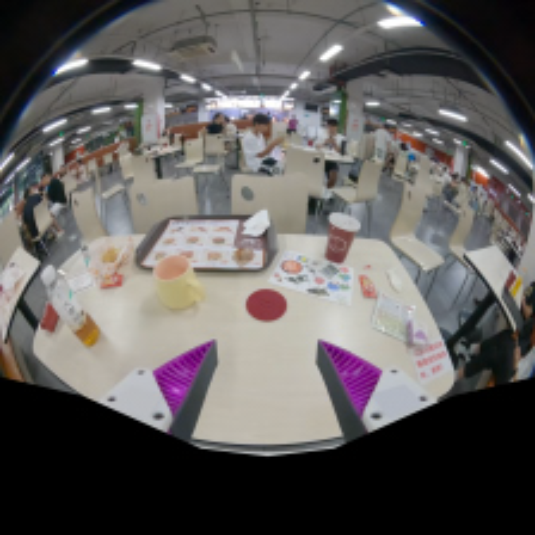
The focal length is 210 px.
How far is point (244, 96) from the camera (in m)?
5.471
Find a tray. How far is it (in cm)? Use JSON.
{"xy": [206, 244], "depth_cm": 61.4}
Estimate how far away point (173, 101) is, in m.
5.227
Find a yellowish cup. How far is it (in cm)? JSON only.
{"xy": [175, 280], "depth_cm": 38.3}
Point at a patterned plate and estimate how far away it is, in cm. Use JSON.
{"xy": [314, 278], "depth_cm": 53.2}
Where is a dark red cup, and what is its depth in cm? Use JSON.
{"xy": [342, 237], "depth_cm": 52.4}
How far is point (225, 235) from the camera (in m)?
0.658
